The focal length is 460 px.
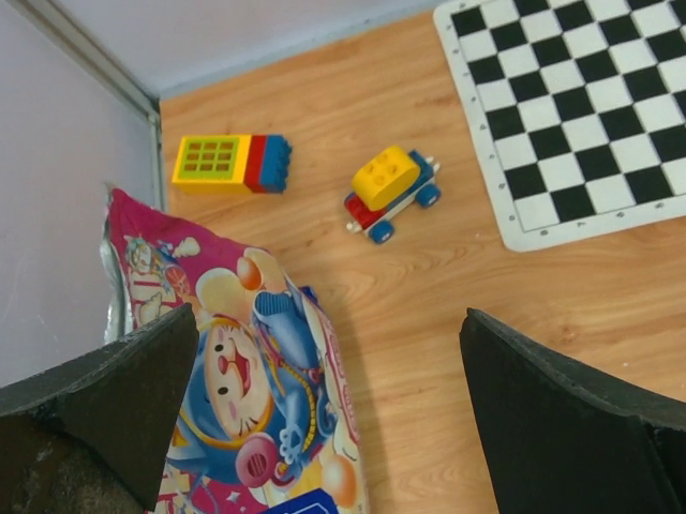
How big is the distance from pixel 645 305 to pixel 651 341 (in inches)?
1.32

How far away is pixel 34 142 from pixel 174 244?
0.289m

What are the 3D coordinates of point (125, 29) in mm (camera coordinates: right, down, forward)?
(-268, -281, 562)

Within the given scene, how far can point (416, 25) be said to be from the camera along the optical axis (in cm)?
58.9

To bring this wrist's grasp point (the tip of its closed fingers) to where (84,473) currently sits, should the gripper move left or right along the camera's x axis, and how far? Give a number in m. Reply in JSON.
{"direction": "left", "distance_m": 0.041}

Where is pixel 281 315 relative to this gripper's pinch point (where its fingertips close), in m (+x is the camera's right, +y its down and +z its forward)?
(-0.043, 0.027, 0.212)

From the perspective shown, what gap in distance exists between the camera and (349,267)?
0.521 metres

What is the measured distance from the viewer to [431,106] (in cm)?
55.3

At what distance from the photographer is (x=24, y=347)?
394 mm

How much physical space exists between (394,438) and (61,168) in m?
0.452

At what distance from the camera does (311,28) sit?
0.609 meters

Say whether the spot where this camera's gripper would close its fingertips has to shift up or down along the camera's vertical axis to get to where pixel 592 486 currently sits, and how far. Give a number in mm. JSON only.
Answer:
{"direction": "down", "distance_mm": 19}

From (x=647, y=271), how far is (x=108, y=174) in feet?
1.995

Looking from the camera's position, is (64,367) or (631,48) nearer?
(64,367)

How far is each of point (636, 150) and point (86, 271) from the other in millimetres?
595

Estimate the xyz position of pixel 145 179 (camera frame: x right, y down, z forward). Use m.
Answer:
(-0.272, -0.107, 0.629)

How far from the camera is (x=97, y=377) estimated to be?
0.086 metres

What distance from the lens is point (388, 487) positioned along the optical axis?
1.474 feet

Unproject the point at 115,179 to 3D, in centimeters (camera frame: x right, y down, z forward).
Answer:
(-28.7, -9.8, 57.6)

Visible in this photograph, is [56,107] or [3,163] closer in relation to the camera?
[3,163]

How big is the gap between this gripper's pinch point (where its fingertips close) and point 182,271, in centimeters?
17.5

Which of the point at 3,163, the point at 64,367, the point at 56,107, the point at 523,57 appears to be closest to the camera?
the point at 64,367

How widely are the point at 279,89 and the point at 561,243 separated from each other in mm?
394

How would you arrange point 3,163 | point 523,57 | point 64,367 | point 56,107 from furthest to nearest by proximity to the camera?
1. point 523,57
2. point 56,107
3. point 3,163
4. point 64,367

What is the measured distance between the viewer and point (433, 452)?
450 mm

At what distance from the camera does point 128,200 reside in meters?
0.256

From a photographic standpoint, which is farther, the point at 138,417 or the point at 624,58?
the point at 624,58
